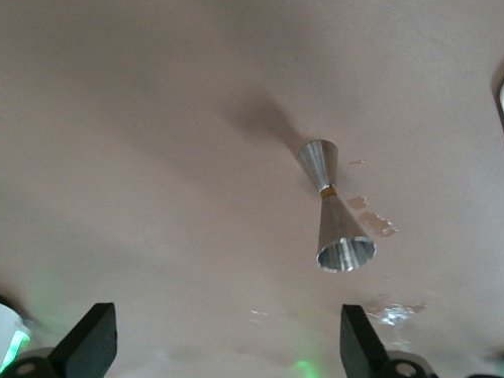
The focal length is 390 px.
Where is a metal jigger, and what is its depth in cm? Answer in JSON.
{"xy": [337, 254], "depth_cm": 31.8}
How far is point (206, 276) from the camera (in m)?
0.545
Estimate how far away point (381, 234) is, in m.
0.507
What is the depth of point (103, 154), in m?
0.358
